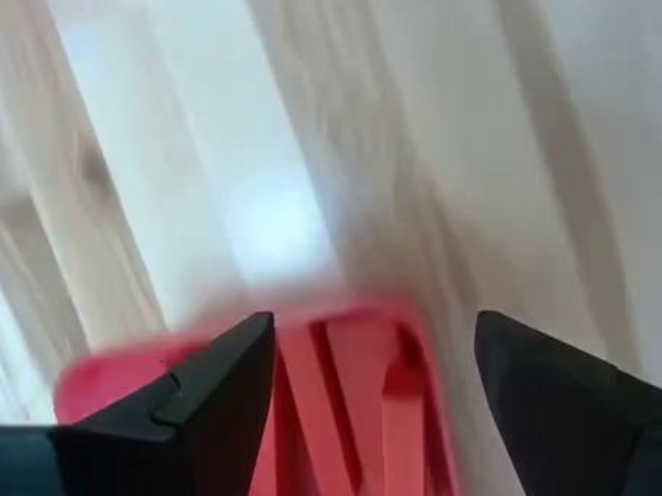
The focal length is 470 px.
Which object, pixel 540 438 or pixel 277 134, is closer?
pixel 540 438

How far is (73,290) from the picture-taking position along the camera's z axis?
22.4cm

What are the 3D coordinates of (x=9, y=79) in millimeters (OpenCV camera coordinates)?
(-149, -78, 217)

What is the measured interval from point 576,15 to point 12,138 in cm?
24.8

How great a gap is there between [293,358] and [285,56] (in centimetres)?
12.5

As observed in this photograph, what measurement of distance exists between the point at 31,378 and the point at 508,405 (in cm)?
23.8

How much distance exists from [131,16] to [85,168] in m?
0.070

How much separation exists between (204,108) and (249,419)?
0.154m

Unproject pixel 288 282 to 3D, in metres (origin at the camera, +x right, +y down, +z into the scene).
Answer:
(-0.018, 0.015, 0.206)

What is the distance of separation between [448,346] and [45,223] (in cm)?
19.4

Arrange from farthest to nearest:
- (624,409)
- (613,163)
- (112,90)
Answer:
(112,90) > (613,163) > (624,409)

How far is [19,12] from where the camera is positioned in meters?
0.213

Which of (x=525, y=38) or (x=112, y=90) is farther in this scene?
(x=112, y=90)

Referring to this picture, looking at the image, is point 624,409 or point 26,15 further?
point 26,15

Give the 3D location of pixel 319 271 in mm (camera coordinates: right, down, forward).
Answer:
(-5, 10, 203)

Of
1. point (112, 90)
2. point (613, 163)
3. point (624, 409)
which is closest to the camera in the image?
point (624, 409)

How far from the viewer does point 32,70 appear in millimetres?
215

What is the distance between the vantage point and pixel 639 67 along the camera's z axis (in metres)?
0.174

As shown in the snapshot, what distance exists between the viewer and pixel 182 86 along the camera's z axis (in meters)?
0.204

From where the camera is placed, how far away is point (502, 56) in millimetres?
181

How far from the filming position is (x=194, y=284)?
0.213 metres

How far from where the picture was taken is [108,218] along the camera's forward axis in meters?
0.217

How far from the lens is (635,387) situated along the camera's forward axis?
70 millimetres
